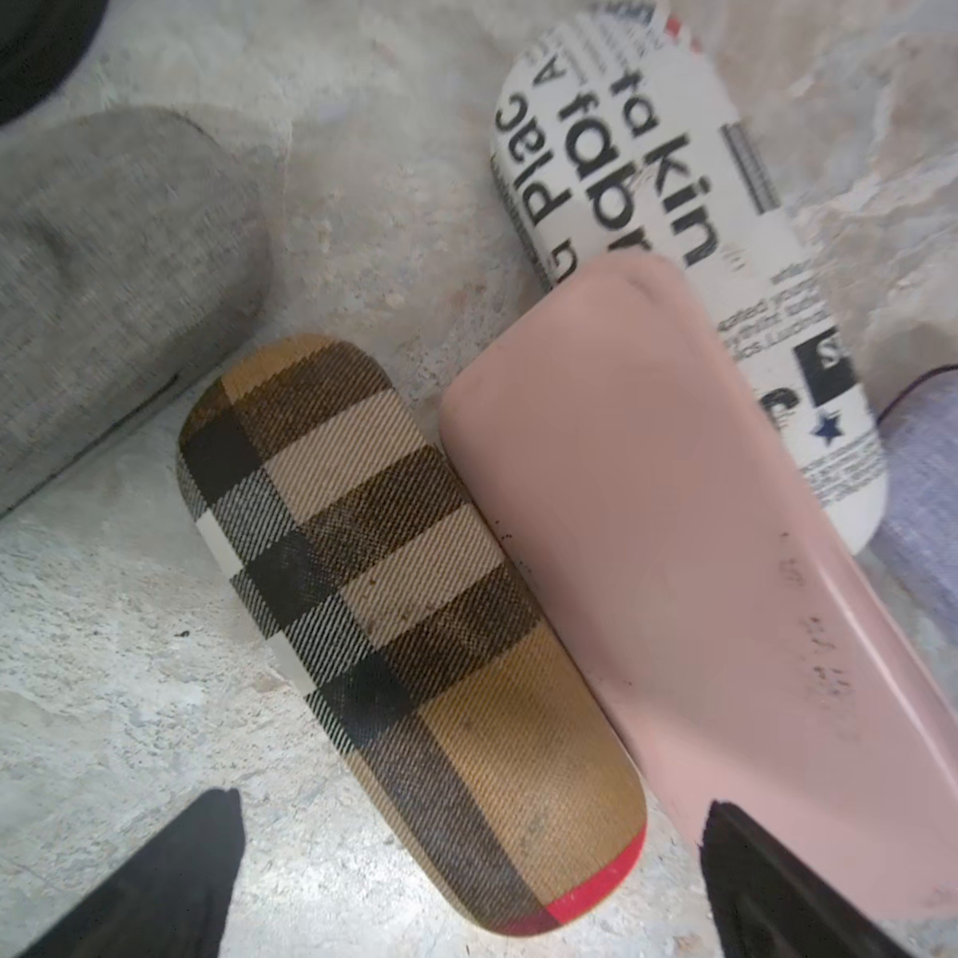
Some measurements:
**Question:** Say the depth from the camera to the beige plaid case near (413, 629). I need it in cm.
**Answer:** 12.7 centimetres

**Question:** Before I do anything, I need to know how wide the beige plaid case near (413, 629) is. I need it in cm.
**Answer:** 5.9 centimetres

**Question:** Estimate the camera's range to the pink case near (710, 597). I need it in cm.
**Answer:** 12.4 centimetres

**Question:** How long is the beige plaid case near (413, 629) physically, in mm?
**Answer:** 155 millimetres

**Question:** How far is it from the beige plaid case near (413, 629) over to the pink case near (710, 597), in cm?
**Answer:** 7.0 centimetres

